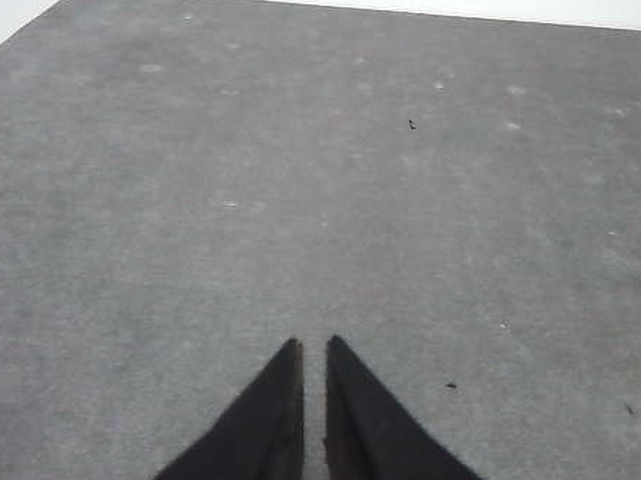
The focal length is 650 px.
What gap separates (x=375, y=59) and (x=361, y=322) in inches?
13.63

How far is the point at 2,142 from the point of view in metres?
0.42

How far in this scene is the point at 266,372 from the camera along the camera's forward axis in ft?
0.35

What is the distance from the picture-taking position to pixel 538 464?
0.25 meters

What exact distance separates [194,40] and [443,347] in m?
0.42

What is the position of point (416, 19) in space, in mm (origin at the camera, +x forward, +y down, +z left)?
(688, -237, -102)

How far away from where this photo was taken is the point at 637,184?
428 millimetres

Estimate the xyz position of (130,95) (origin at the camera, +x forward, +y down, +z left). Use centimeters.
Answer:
(49.1, -11.0, 14.5)

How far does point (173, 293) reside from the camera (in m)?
0.32

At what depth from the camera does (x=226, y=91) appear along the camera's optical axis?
50.9 cm

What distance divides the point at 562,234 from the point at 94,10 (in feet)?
1.69

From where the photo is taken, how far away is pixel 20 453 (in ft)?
0.79

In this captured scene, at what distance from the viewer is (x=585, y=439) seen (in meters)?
0.26

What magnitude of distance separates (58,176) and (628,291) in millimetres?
328

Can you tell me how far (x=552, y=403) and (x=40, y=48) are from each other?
49.9 centimetres

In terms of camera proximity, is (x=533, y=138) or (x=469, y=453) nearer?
(x=469, y=453)

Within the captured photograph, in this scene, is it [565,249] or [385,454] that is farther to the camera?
[565,249]

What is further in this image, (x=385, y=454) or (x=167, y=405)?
(x=167, y=405)

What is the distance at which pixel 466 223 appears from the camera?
1.244 feet

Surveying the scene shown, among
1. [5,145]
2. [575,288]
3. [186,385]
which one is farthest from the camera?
[5,145]

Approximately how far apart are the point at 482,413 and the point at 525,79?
0.38 meters

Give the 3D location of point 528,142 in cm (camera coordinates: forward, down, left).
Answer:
(46.8, -7.0, -14.9)

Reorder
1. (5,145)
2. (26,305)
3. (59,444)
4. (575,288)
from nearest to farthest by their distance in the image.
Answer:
(59,444)
(26,305)
(575,288)
(5,145)
